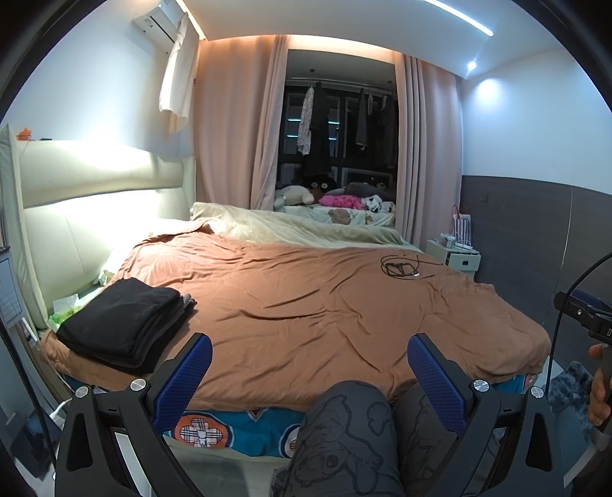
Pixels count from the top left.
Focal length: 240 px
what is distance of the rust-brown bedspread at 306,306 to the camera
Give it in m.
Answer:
About 0.71 metres.
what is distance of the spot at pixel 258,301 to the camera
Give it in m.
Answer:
About 0.72 metres.
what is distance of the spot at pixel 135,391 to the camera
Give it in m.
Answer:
About 0.06 metres.
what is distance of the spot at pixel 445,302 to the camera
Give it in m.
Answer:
About 0.75 metres.
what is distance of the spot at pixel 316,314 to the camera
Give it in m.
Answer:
About 0.67 metres.
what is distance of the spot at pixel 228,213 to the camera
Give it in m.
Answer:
About 1.47 metres.
